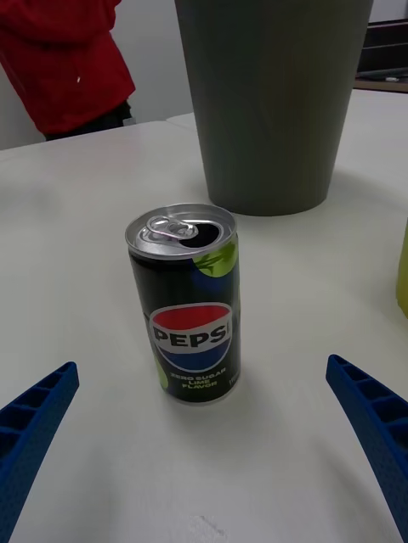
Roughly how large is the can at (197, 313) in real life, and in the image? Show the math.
Physical size ≈ 11.1 cm
Endpoints: (175, 205), (215, 398)
Size in pixels = √((215 - 175)² + (398 - 205)²) = 197 px
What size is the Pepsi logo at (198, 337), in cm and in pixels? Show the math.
Physical size ≈ 4.1 cm
Endpoints: (151, 337), (230, 337)
Size in pixels = 230 - 151 = 79 px
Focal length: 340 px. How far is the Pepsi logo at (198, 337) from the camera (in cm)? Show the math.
Depth = focal length · physical size / size in pixels = 340 · 4.1 / 79 = 17.6 cm
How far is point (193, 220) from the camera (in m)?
0.17
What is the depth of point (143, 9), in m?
1.08
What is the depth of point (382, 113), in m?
0.74
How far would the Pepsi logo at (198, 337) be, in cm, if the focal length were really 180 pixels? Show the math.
Depth = focal length · physical size / size in pixels = 180 · 4.1 / 79 = 9.3 cm
